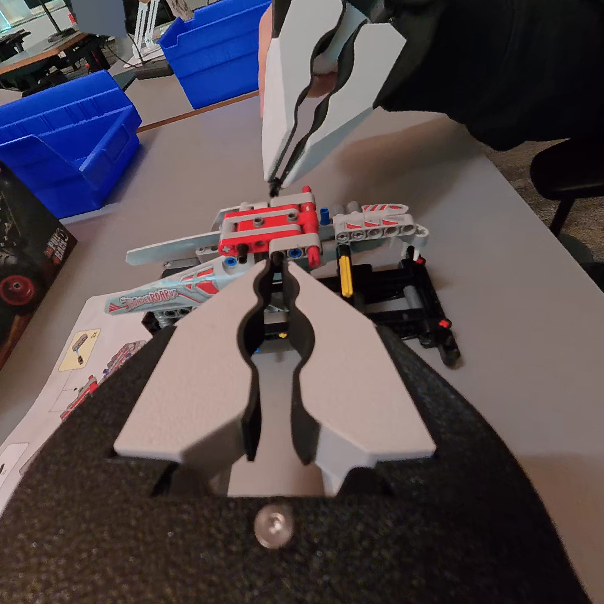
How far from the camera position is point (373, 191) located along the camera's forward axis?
0.995 ft

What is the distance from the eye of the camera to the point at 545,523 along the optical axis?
0.189ft

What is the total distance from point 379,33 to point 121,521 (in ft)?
0.74

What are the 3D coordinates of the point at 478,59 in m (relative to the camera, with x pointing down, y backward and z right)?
(-0.175, -0.247, 0.125)

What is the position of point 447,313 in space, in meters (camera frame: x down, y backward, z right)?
(0.006, -0.210, 0.088)

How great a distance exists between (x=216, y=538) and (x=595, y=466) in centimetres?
17.3

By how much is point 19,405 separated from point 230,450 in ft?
0.85

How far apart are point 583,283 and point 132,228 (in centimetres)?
39.2

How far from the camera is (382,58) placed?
17.6cm

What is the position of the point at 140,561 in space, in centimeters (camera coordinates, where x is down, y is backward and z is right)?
(3.6, -4.5, -2.3)

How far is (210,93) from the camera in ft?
1.78

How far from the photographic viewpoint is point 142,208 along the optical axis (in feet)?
1.25

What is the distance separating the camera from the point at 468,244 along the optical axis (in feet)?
0.79

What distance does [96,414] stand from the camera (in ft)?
0.22

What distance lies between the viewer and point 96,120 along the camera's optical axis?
491 mm

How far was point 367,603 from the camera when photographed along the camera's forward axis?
0.04 meters

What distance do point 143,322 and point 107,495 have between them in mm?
149

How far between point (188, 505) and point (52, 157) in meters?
0.43
